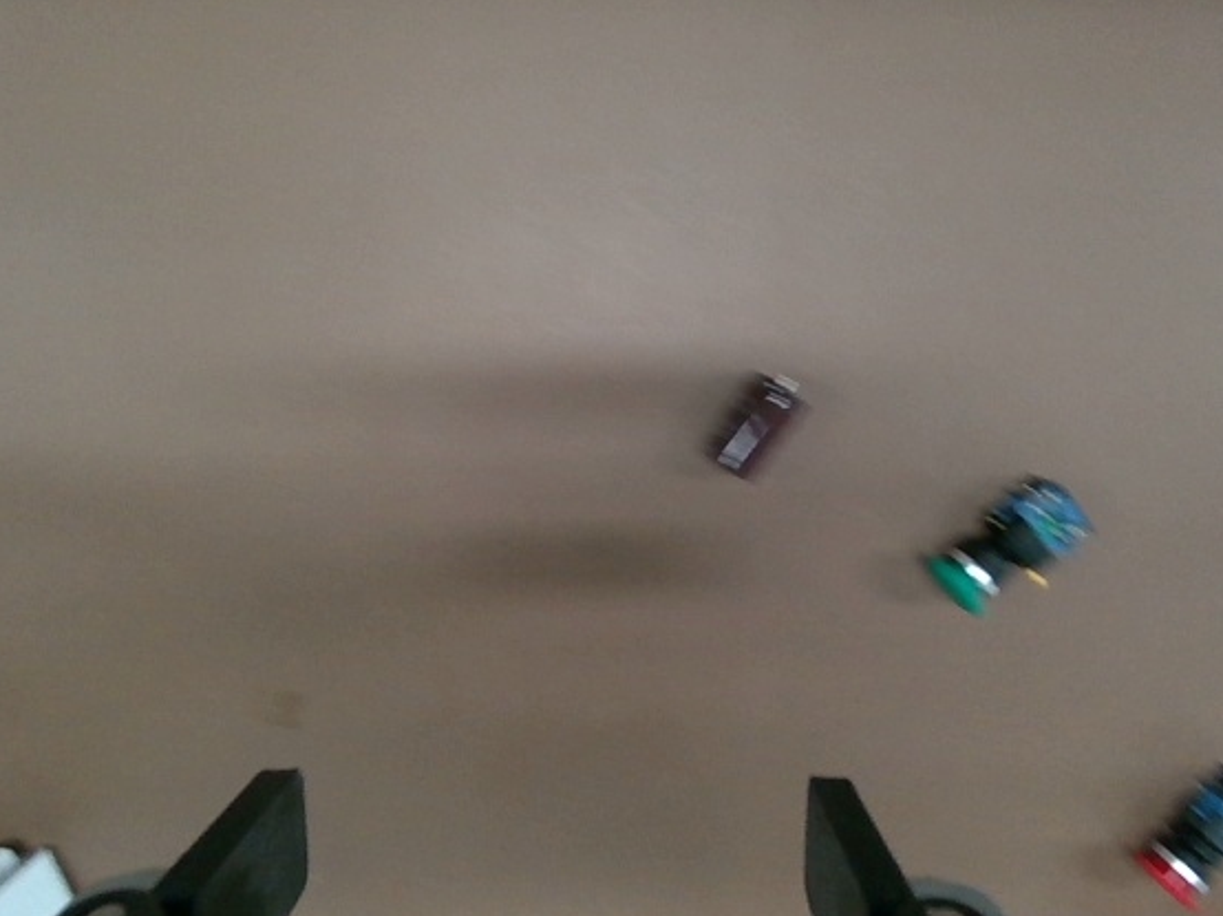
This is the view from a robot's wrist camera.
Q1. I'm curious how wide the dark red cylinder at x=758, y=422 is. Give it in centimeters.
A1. about 3.0 centimeters

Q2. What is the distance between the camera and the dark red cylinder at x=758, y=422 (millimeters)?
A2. about 443 millimeters

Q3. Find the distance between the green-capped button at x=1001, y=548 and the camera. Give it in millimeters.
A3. about 457 millimeters

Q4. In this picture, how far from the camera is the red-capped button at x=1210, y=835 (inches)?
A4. about 19.1 inches

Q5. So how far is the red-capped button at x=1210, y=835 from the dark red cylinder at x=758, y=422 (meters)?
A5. about 0.358 meters

